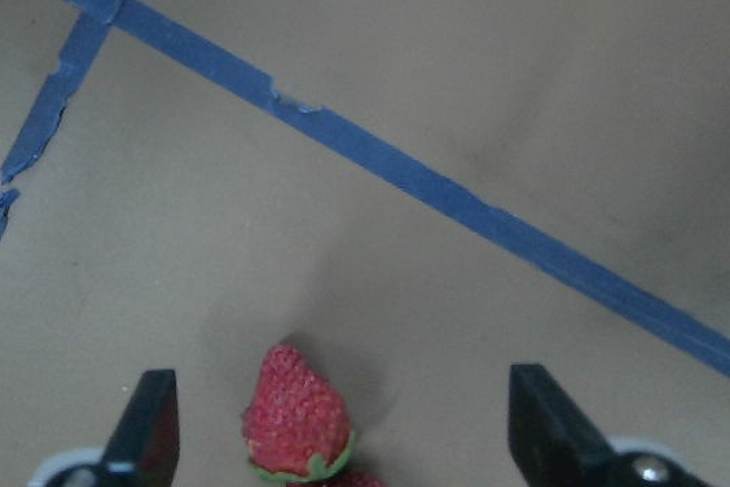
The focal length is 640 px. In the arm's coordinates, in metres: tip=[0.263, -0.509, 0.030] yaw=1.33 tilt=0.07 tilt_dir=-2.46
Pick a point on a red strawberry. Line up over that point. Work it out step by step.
Red strawberry: at (297, 432)
Spot straight below the gripper: (340, 341)
Offset right in the picture: about -0.012 m
Offset up in the picture: about -0.016 m
Picture right, in the arm's axes = (cos(yaw), sin(yaw)) = (cos(1.33), sin(1.33)) = (0.238, 0.971)
Picture up, in the arm's axes = (-sin(yaw), cos(yaw)) = (-0.971, 0.238)
Move = offset right * picture right + offset up * picture up = -0.012 * (0.238, 0.971) + (-0.016) * (-0.971, 0.238) = (0.013, -0.015) m
Target = tip + move = (0.263, -0.509) + (0.013, -0.015) = (0.276, -0.524) m
Length of the move = sqrt(0.013^2 + (-0.015)^2) = 0.01985 m
Lined up before the move (within 0.02 m)? 0.01985 < 0.02, so yes
